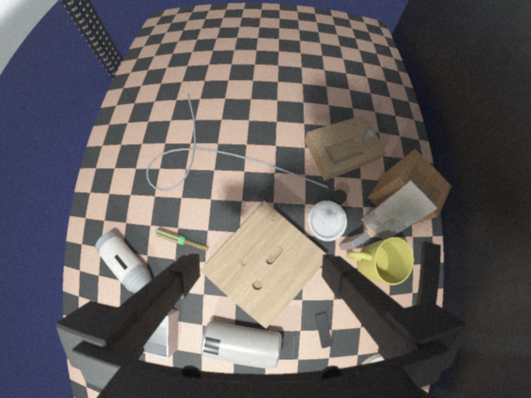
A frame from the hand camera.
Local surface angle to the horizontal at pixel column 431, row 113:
90°
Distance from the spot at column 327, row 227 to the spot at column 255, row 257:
14 centimetres
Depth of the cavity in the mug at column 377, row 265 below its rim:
8 centimetres
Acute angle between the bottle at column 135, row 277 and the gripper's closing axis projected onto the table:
40°
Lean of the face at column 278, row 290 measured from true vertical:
90°
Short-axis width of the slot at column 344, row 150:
4 centimetres
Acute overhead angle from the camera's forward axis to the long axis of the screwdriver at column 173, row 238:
78°
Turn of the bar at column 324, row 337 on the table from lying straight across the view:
78°
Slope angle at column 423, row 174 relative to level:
0°
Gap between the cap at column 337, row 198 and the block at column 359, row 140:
3 centimetres
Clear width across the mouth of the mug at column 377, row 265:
7 centimetres
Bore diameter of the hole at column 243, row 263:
1 centimetre
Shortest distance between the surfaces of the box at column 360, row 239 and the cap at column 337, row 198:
6 centimetres
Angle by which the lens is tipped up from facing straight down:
15°
